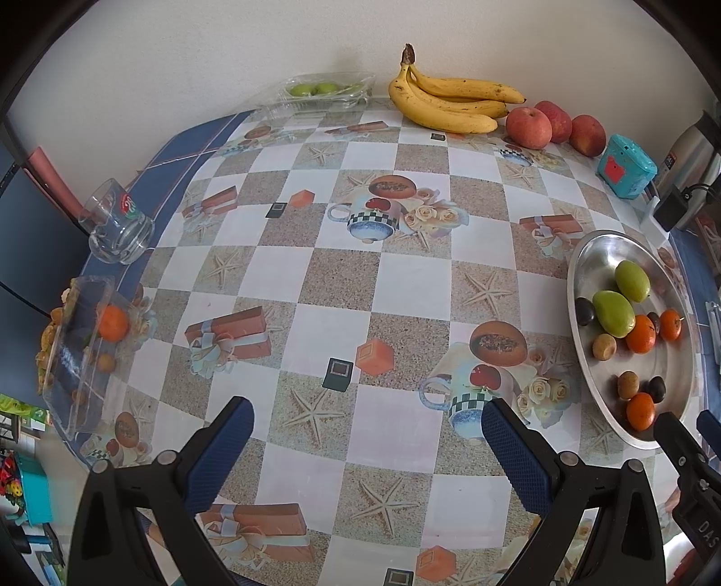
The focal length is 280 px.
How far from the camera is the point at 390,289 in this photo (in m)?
0.240

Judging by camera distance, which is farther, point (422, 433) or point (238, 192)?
point (238, 192)

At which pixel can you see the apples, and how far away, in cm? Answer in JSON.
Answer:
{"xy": [530, 127], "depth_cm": 27.2}

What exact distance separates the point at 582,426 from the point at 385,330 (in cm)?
20.1

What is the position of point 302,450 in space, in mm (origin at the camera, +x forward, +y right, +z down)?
(193, -49, 103)

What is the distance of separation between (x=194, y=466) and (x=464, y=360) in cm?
19.7

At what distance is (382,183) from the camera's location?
0.958ft

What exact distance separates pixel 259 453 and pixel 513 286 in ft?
0.872

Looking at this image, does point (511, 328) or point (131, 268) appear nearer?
point (511, 328)

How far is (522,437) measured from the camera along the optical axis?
7.7cm

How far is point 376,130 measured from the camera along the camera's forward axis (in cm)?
33.8

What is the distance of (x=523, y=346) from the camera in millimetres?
208

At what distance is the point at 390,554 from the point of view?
0.151 metres

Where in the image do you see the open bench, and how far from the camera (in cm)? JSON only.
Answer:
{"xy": [343, 280], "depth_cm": 24.8}

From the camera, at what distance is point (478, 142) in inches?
12.40

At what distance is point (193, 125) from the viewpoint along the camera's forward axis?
464 mm

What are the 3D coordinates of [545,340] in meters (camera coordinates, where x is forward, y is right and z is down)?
(0.208, 0.160, 0.021)

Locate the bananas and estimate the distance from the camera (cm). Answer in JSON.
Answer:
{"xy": [444, 105], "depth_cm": 32.0}

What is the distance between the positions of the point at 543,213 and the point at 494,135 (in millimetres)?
176

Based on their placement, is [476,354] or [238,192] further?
[238,192]
